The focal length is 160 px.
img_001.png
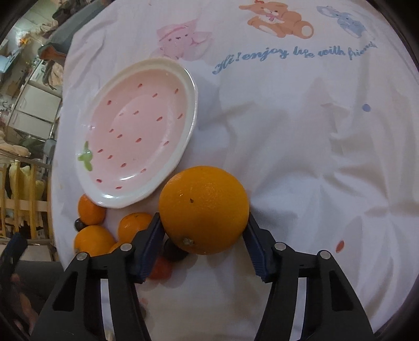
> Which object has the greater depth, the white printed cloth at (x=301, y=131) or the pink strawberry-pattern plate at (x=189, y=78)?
pink strawberry-pattern plate
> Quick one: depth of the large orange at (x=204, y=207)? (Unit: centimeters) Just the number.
9.4
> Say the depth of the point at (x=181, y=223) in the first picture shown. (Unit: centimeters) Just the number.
9.6
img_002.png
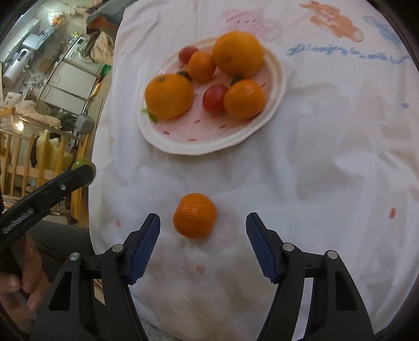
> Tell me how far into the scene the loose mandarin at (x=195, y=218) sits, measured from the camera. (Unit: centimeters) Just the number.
13.6
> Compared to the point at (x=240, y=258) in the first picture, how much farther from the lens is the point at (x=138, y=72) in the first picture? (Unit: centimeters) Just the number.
7.2
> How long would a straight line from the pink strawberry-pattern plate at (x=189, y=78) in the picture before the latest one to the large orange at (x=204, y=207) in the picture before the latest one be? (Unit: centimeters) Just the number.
13.4
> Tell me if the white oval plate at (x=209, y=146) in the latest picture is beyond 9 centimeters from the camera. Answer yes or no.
Yes.
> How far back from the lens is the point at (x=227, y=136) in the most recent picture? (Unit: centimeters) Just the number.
15.8
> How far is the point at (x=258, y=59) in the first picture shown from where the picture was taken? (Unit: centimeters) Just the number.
14.0
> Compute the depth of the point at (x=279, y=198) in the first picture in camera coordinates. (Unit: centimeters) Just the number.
11.4
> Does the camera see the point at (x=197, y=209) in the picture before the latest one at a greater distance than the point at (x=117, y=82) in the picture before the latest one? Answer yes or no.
No.
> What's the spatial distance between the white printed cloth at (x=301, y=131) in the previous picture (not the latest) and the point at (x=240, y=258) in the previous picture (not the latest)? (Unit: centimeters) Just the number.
11.7
